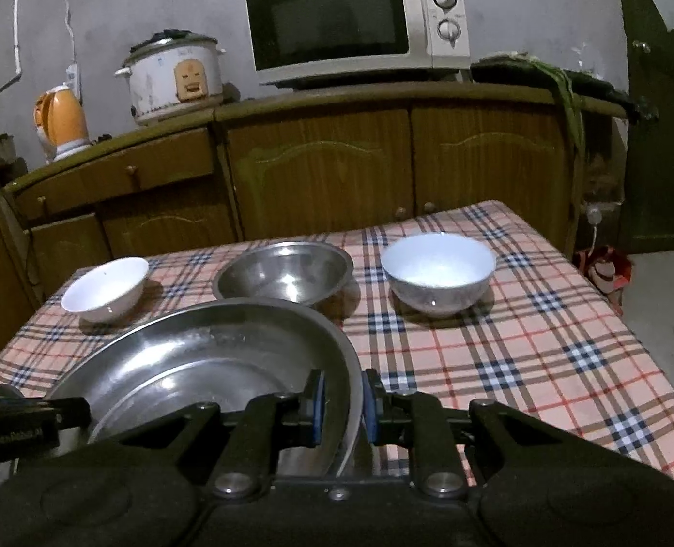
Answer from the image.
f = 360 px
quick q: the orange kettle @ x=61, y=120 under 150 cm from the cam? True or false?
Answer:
True.
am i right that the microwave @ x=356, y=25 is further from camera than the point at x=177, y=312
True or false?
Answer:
True.
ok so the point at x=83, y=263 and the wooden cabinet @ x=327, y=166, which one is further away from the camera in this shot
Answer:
point at x=83, y=263
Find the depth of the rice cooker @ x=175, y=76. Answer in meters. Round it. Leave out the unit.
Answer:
0.75
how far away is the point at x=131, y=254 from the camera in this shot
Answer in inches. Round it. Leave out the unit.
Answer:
32
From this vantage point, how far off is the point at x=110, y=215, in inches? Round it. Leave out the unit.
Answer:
30
